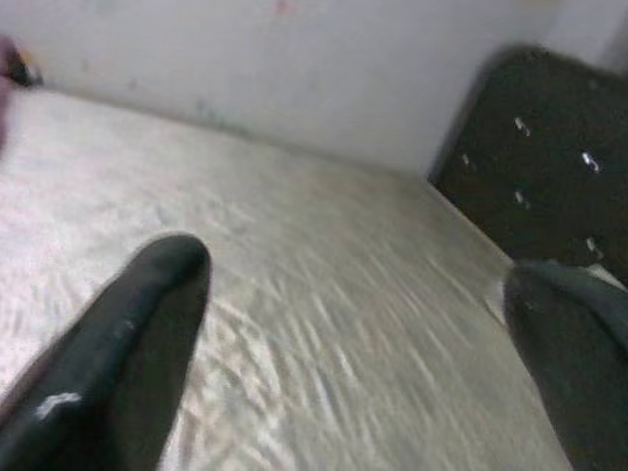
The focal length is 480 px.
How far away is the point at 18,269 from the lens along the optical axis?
68.4cm

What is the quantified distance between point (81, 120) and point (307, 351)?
2.791 ft

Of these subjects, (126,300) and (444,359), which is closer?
(126,300)

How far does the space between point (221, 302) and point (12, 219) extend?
36.2 centimetres

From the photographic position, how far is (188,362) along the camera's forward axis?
0.095 meters

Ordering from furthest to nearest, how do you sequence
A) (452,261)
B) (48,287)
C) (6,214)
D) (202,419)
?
(452,261) > (6,214) > (48,287) > (202,419)

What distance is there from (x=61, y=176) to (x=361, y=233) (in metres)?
0.675

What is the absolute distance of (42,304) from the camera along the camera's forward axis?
2.104ft

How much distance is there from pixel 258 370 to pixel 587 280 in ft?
2.064

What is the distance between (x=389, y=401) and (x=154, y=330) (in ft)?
2.260

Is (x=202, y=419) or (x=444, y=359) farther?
(x=444, y=359)

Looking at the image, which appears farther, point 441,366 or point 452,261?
point 452,261

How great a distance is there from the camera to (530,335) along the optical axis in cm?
9.3

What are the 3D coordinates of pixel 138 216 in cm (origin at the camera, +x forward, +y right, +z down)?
(90.2, -33.0, -3.5)

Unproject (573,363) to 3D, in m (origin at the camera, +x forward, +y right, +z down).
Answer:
(0.079, 0.044, 0.022)

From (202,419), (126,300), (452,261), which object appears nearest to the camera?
(126,300)

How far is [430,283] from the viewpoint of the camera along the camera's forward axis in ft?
3.576

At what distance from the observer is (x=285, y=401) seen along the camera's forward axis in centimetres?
63.8

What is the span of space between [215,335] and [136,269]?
2.112ft

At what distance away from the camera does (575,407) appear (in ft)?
0.258

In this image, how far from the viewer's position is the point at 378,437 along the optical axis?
638 mm

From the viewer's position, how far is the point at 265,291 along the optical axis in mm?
837

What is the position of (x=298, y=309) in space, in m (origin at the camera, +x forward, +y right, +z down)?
(0.826, -0.027, 0.130)
